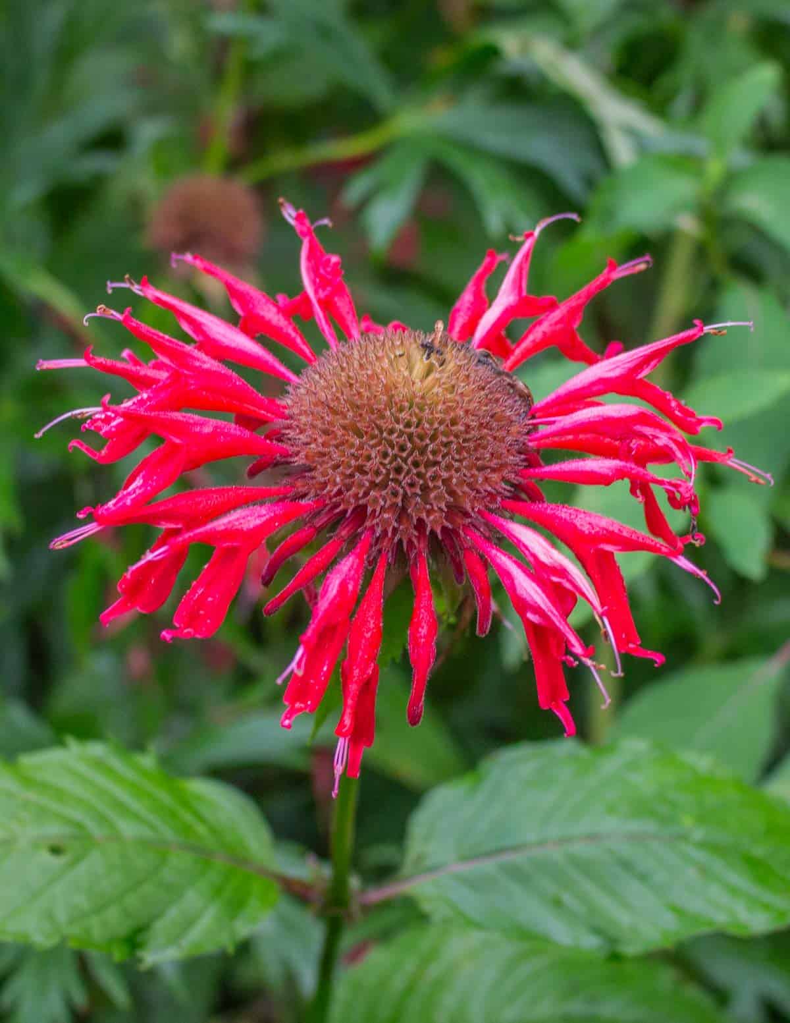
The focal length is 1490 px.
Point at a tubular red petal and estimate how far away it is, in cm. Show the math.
Position in the image: (190, 505)
Opposite edges: (96, 520), (292, 489)
Apparent span = sqrt((292 - 96)**2 + (520 - 489)**2) = 198 px
Physical span ~ 1.9 cm
Distance from the camera = focal length * physical span / apparent span = 1490 * 1.9 / 198 = 14.3 cm
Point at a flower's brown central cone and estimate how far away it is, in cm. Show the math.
Position in the image: (408, 431)
Opposite edges: (287, 429), (526, 433)
Apparent span = sqrt((526 - 287)**2 + (433 - 429)**2) = 239 px
Physical span ~ 2.4 cm
Distance from the camera = focal length * physical span / apparent span = 1490 * 2.4 / 239 = 15.0 cm
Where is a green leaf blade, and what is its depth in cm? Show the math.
Position in the image: (711, 713)
Opposite edges: (619, 715), (775, 711)
Apparent span = sqrt((775 - 619)**2 + (715 - 711)**2) = 156 px
Physical span ~ 2.1 cm
Distance from the camera = focal length * physical span / apparent span = 1490 * 2.1 / 156 = 20.1 cm
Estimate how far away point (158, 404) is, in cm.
14.2
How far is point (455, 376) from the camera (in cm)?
15.0
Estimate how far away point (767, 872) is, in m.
0.151
